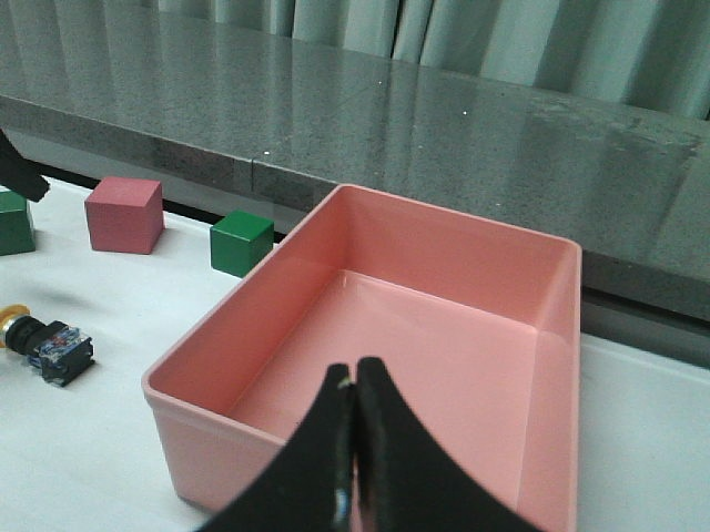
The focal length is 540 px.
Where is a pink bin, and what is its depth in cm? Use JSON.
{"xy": [533, 366], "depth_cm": 50.0}
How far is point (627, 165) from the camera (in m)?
0.74
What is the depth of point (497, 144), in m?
0.75
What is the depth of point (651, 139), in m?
0.86
